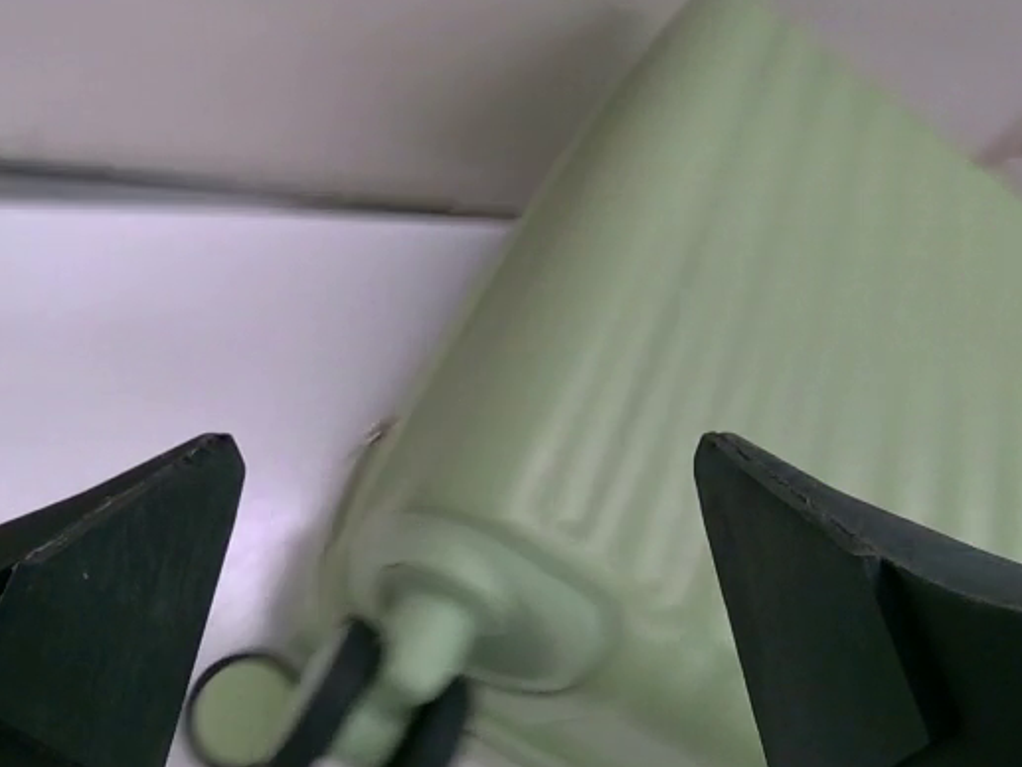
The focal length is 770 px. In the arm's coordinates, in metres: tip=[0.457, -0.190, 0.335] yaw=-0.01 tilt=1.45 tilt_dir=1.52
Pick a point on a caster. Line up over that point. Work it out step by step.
Caster: at (246, 708)
Going straight down, the gripper lands at: (236, 673)
Gap right in the image: about 0.006 m
Gap up in the image: about -0.015 m
Image right, in the arm's axes = (cos(yaw), sin(yaw)) = (cos(-0.01), sin(-0.01)) = (1.000, -0.010)
Image up, in the arm's axes = (-sin(yaw), cos(yaw)) = (0.010, 1.000)
Move = gap right * image right + gap up * image up = 0.006 * (1.000, -0.010) + (-0.015) * (0.010, 1.000) = (0.006, -0.015) m
Goal = tip + move = (0.457, -0.190) + (0.006, -0.015) = (0.463, -0.205) m
Distance to move = sqrt(0.006^2 + (-0.015)^2) = 0.016 m
Lined up before the move (within 0.02 m)? 0.016 < 0.02, so yes
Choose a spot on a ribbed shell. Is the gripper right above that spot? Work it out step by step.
Ribbed shell: at (787, 273)
Going straight down, the gripper lands at: (236, 673)
Gap right in the image: about 0.186 m
Gap up in the image: about 0.144 m
Image right, in the arm's axes = (cos(yaw), sin(yaw)) = (cos(-0.01), sin(-0.01)) = (1.000, -0.010)
Image up, in the arm's axes = (-sin(yaw), cos(yaw)) = (0.010, 1.000)
Move = gap right * image right + gap up * image up = 0.186 * (1.000, -0.010) + 0.144 * (0.010, 1.000) = (0.187, 0.142) m
Goal = tip + move = (0.457, -0.190) + (0.187, 0.142) = (0.644, -0.048) m
Distance to move = sqrt(0.187^2 + 0.142^2) = 0.235 m
Lined up (within 0.02 m)? 0.235 >= 0.02, so no
